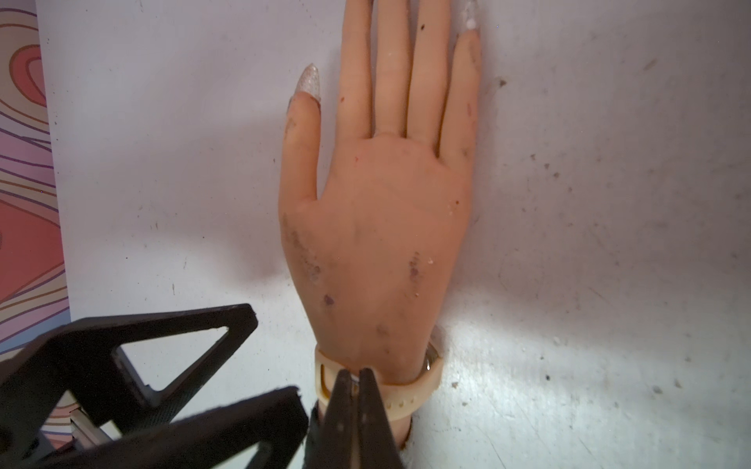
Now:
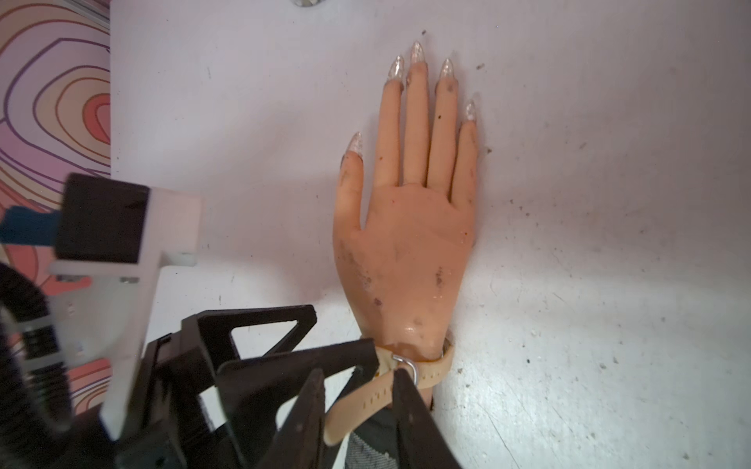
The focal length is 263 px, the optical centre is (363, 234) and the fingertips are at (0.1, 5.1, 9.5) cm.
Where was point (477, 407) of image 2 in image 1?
[477, 430]
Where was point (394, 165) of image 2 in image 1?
[361, 109]
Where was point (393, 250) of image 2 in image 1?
[353, 228]
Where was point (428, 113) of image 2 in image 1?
[408, 26]
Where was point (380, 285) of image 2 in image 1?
[332, 277]
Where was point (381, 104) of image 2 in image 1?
[344, 21]
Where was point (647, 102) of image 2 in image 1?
out of view
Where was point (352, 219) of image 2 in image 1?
[301, 185]
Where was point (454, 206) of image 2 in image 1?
[442, 162]
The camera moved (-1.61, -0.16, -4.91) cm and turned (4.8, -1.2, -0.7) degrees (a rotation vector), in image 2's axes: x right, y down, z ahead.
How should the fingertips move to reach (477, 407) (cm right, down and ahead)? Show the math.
Match in image 1: (477, 430)
Lens distortion: small
With the camera's turn undone = (477, 430) rotated by (-4.8, 1.2, 0.7) degrees = (489, 470)
Shift in y = 470 - 407 = 63 px
Pixels from centre = 470 - 234 = 236 px
Depth = (focal length * move down - pixels from centre * move ahead) / shift = (263 * (-0.16) - 236 * (-4.91)) / 63 = (-42.08 - (-1158.76)) / 63 = 1116.68 / 63 = 17.7 cm
Right of the camera ~ 7.8 cm
Down from the camera ~ 10.8 cm
From the fingertips = (right, down, depth) - fingertips = (7.8, 10.8, 17.7) - (0.1, 5.1, 9.5) = (7.7, 5.7, 8.2) cm
Between the fingers? no
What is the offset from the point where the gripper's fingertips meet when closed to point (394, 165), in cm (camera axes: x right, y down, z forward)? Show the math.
Match in image 1: (361, 109)
Lens distortion: small
With the camera's turn undone = (361, 109) rotated by (-4.8, 1.2, 0.7) degrees = (368, 135)
Shift in y = 135 - 165 = -30 px
Pixels from centre = 135 - 234 = -99 px
Depth = (focal length * move down - pixels from centre * move ahead) / shift = (263 * (-0.16) - (-99) * (-4.91)) / (-30) = (-42.08 - 486.09) / (-30) = -528.17 / (-30) = 17.6 cm
Right of the camera ~ 2.0 cm
Down from the camera ~ -4.3 cm
From the fingertips = (right, down, depth) - fingertips = (2.0, -4.3, 17.6) - (0.1, 5.1, 9.5) = (1.9, -9.4, 8.1) cm
Between the fingers? no
